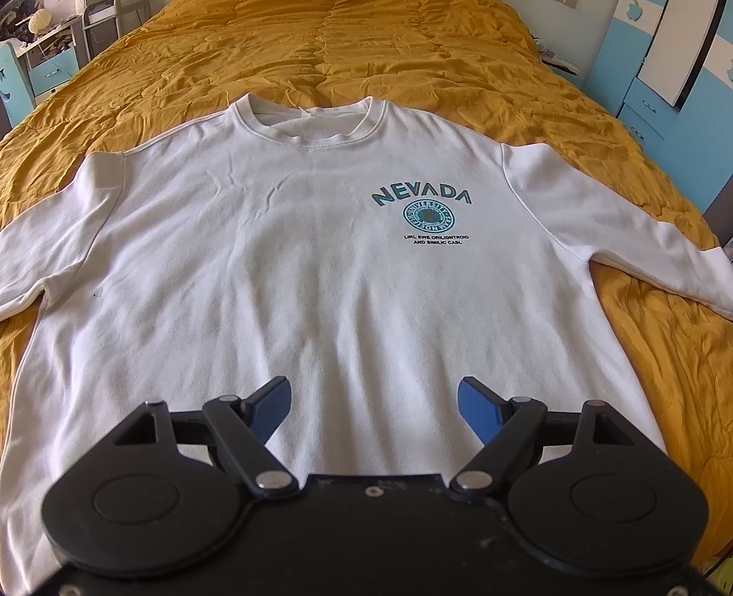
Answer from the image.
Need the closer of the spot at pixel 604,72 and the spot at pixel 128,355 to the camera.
The spot at pixel 128,355.
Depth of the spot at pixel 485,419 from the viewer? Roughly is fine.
0.11 metres.
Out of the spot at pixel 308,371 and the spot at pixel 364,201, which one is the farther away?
The spot at pixel 364,201.
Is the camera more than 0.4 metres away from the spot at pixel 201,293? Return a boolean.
False
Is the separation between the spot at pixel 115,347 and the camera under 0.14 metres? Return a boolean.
False
